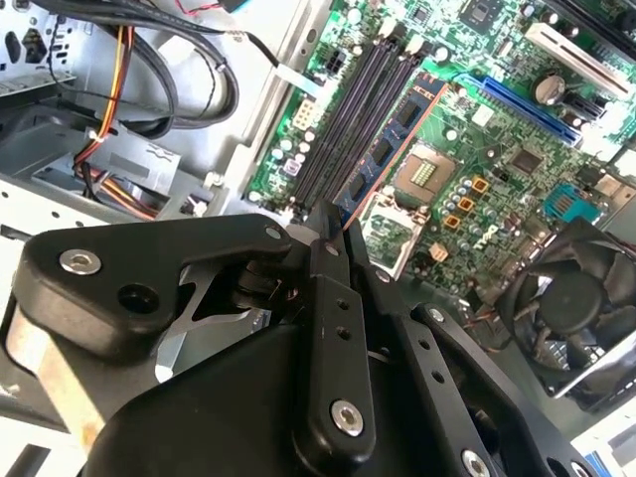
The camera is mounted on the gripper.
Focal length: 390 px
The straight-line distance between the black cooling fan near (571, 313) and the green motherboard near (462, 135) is 14.6 centimeters.
